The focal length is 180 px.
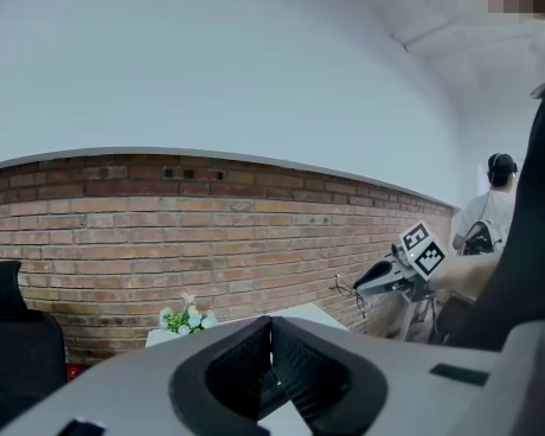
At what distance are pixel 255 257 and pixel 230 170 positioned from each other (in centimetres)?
38.6

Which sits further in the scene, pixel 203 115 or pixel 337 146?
pixel 337 146

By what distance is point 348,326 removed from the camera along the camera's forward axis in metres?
1.09

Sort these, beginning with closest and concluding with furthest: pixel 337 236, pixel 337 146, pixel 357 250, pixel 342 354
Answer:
pixel 342 354 → pixel 337 146 → pixel 337 236 → pixel 357 250

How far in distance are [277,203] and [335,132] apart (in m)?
0.41

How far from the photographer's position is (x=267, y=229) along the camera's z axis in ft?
2.56

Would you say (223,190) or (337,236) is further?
(337,236)

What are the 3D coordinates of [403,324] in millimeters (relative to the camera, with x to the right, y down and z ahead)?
(1270, 994, 1332)

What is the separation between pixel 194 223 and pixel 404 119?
1473mm

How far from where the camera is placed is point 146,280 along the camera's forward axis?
573 millimetres

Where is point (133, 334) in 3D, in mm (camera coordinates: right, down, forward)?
(-586, 488, 540)

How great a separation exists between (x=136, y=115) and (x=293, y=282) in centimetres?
92.7

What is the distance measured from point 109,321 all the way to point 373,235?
1514mm

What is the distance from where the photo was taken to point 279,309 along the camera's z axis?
0.83m

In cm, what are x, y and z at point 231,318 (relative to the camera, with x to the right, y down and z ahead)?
(-18.4, 45.6, 72.7)

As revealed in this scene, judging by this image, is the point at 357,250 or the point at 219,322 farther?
the point at 357,250

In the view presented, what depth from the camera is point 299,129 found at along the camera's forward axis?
65.9 cm

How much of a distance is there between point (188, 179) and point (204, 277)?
0.40m

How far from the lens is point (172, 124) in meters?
0.47

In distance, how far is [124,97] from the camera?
0.39 m

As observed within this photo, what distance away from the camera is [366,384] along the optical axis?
40mm

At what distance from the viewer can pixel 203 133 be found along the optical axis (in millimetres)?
512

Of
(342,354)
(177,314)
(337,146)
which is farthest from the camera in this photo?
(337,146)
